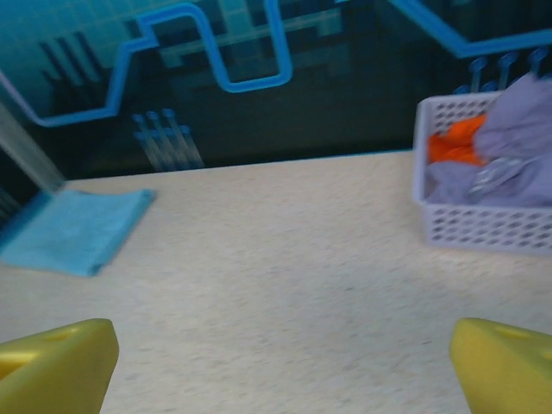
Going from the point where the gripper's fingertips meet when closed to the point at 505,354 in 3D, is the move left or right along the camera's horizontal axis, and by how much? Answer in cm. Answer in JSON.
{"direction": "right", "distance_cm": 4.8}

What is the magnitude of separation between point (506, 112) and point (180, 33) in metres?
0.509

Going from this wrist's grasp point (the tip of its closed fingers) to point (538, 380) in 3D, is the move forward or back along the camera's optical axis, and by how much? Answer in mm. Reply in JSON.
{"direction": "back", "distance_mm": 30}

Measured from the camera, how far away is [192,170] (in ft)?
2.372

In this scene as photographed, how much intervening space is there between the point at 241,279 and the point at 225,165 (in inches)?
12.74

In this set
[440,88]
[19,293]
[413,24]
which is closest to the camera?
[413,24]

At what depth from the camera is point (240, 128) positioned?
65.1cm

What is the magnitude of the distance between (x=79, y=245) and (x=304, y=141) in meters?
0.450

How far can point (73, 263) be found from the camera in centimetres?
56.3

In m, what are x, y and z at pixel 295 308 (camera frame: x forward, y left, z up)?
(0.413, -0.022, -0.120)

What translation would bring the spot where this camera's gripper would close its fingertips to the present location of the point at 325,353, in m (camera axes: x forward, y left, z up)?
(0.270, -0.051, -0.119)

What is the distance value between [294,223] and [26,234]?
0.535m

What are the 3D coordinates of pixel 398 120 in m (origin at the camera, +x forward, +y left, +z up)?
(0.576, -0.207, 0.154)

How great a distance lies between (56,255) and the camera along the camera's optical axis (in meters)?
0.583

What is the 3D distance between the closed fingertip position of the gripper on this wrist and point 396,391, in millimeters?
288

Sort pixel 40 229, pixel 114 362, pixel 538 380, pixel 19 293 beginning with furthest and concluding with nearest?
1. pixel 40 229
2. pixel 19 293
3. pixel 114 362
4. pixel 538 380

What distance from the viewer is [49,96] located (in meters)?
0.695

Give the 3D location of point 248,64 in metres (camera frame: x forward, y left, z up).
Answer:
(0.563, 0.048, 0.245)

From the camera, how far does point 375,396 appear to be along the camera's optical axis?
0.321 m

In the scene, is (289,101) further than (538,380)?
Yes

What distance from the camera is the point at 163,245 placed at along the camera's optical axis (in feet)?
1.853

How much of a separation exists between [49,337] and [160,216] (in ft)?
1.871

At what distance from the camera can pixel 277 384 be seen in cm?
35.2

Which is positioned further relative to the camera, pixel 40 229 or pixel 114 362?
pixel 40 229

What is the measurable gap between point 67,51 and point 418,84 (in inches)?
24.48

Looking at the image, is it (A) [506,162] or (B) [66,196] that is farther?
(B) [66,196]

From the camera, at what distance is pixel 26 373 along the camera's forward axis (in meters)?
0.064
